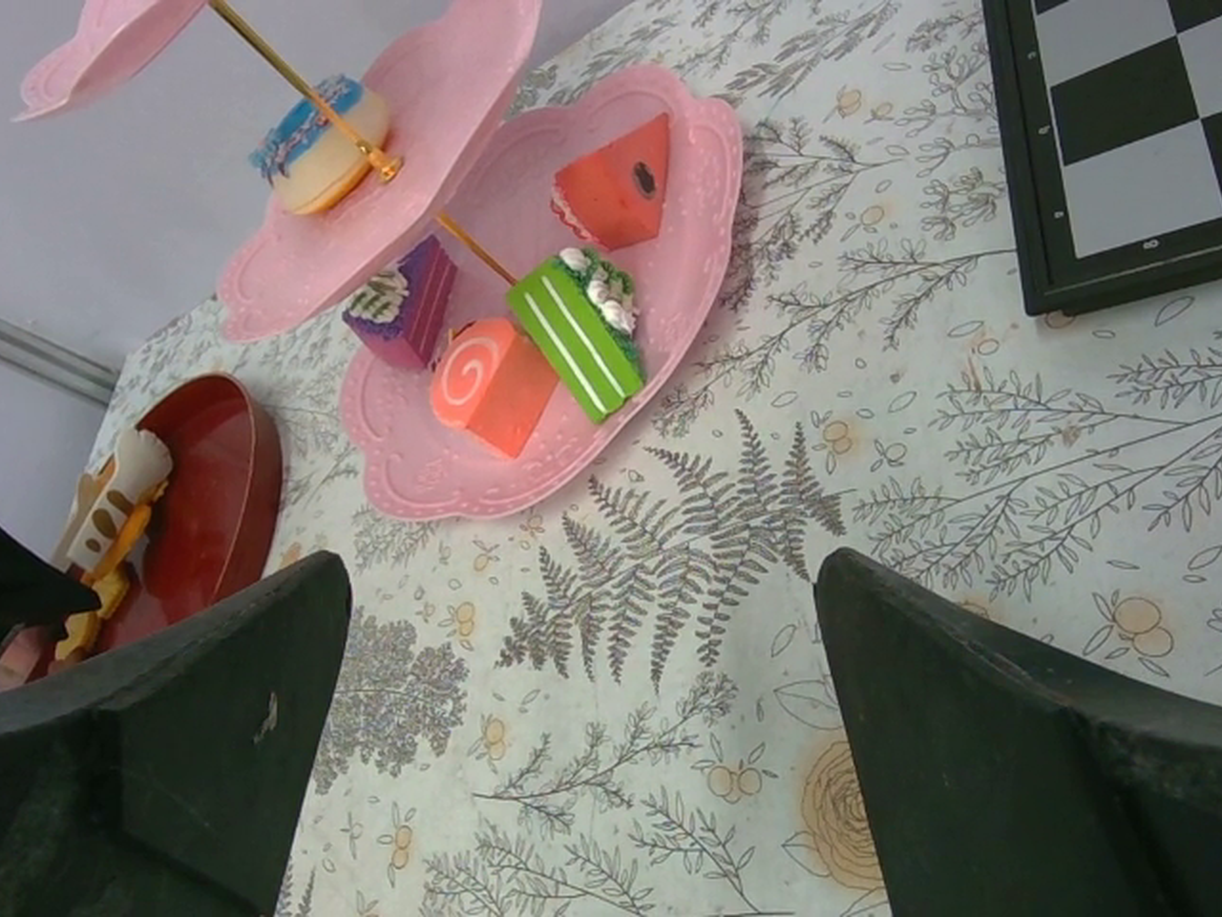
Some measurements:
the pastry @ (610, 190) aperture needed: 6 cm.
